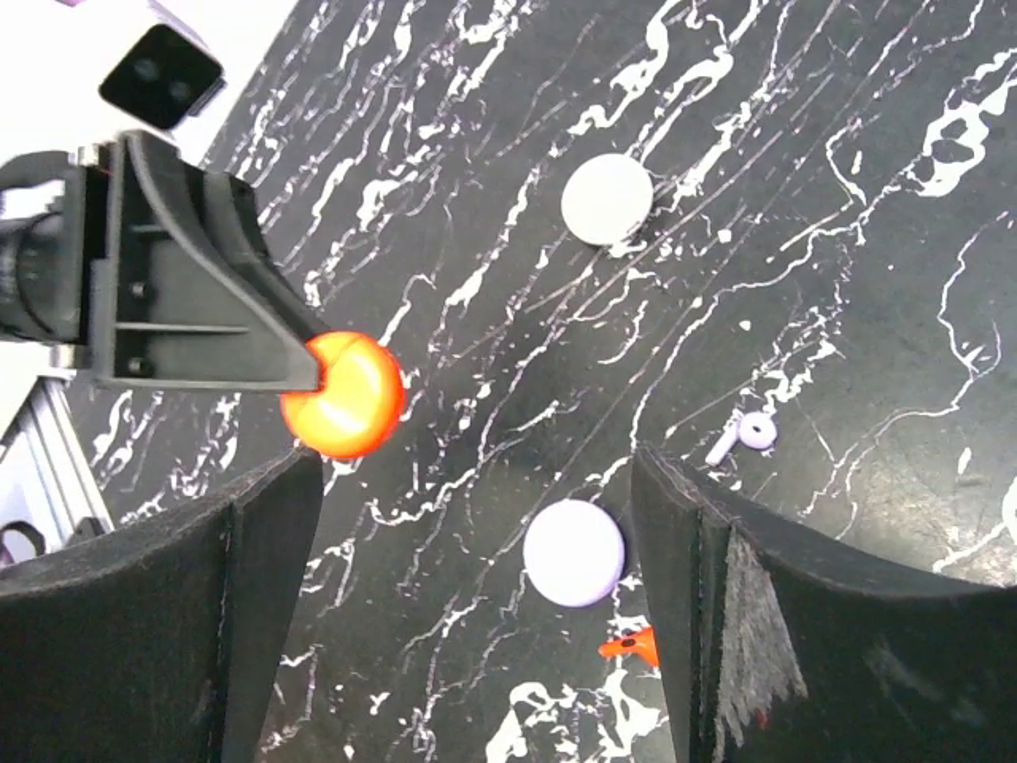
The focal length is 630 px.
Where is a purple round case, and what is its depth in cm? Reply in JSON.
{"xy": [572, 552], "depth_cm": 28.8}
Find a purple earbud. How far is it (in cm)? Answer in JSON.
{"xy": [747, 434], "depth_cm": 27.2}
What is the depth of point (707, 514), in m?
0.098
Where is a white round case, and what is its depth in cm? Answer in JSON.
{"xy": [607, 199], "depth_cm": 33.3}
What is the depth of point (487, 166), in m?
0.406
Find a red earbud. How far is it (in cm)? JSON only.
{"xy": [633, 644], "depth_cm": 27.5}
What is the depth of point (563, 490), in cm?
32.2
